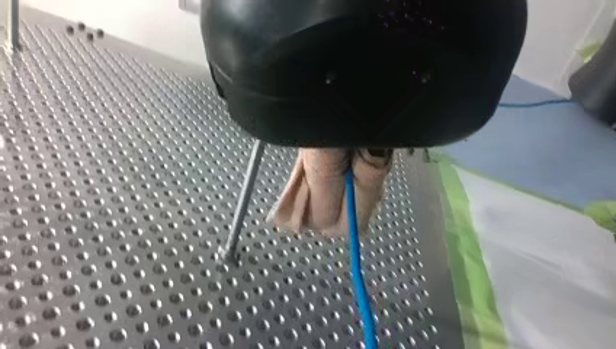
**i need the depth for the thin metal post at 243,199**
32.2 cm

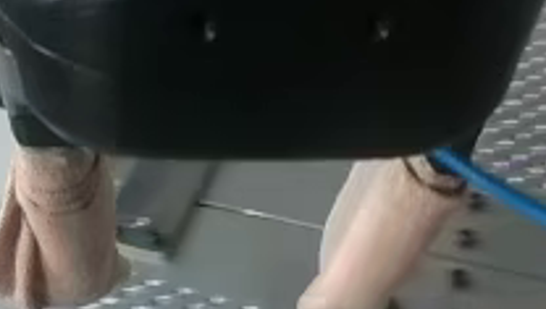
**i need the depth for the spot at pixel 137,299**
44.0 cm

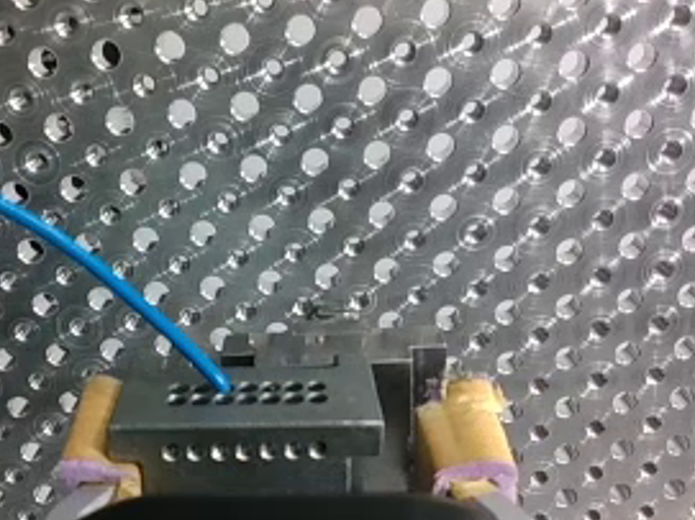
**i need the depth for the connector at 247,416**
12.7 cm

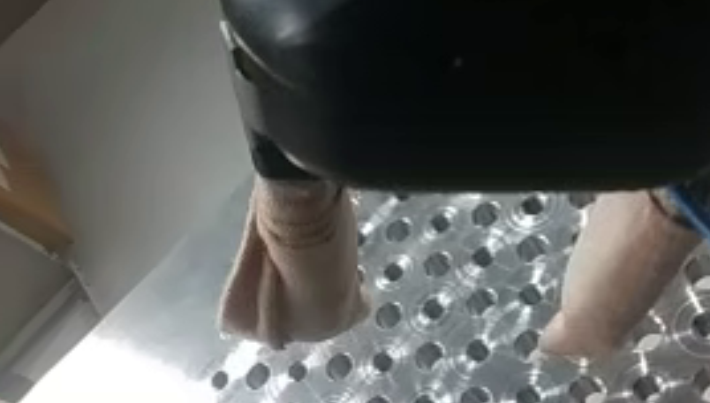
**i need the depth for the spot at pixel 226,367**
24.7 cm

